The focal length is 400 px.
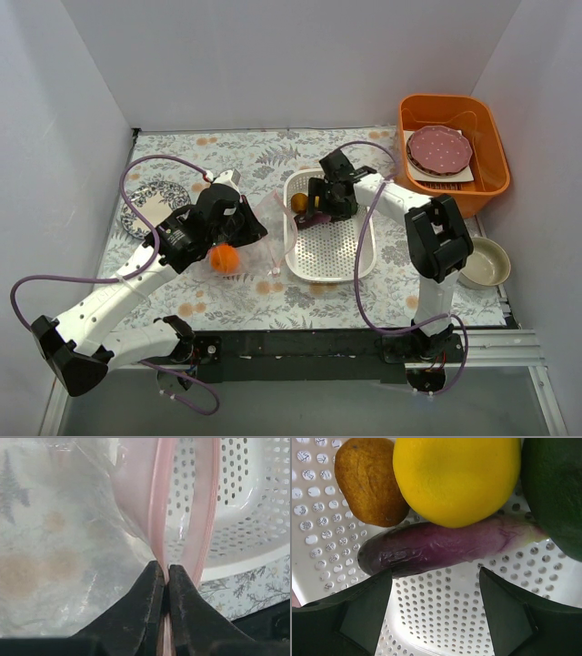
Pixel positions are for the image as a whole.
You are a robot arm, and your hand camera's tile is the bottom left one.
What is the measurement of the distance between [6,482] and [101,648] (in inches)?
12.43

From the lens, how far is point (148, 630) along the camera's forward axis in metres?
0.09

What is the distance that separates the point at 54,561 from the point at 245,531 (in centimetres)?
19.9

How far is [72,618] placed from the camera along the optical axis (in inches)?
14.79

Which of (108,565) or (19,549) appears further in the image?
(108,565)

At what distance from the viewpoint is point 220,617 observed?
9.2 centimetres

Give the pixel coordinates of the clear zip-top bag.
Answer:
(7, 470)

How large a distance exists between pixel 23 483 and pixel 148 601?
259mm

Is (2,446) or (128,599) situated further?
(2,446)

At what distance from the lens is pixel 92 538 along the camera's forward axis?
0.37 metres

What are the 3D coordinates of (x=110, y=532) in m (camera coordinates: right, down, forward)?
(-0.032, -0.014, 0.377)

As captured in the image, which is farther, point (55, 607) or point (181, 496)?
point (181, 496)

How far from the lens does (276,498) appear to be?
0.44m

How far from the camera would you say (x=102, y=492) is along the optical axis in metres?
0.37

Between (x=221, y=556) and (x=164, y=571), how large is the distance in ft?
0.76

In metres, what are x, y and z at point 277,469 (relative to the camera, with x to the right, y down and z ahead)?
(0.151, -0.088, 0.434)

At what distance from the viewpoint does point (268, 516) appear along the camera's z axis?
425mm

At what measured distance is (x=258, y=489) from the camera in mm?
451
